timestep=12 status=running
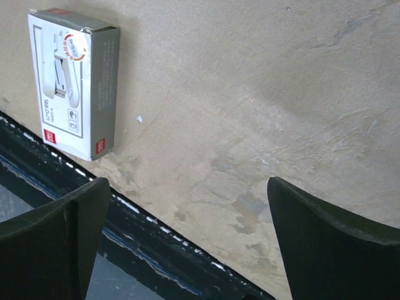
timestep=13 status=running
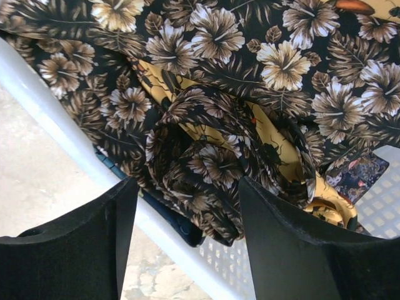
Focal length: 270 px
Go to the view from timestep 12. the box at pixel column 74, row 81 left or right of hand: left
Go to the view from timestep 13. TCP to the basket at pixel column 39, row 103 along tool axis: 4.0 cm
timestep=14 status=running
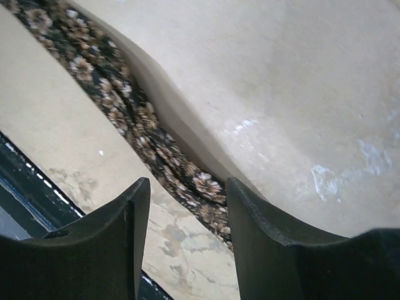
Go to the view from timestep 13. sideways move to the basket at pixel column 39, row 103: left 8.7 cm
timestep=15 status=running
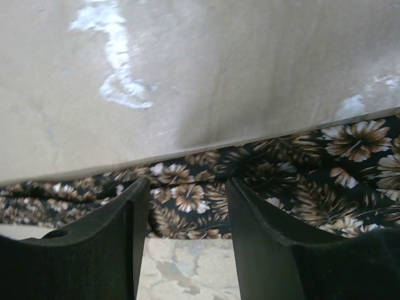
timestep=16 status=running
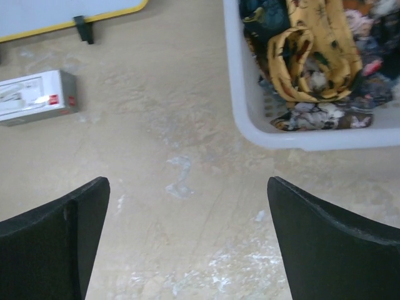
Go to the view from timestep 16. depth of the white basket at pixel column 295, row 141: 25.1 cm
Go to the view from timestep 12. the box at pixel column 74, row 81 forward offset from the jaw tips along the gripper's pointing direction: 8.3 cm
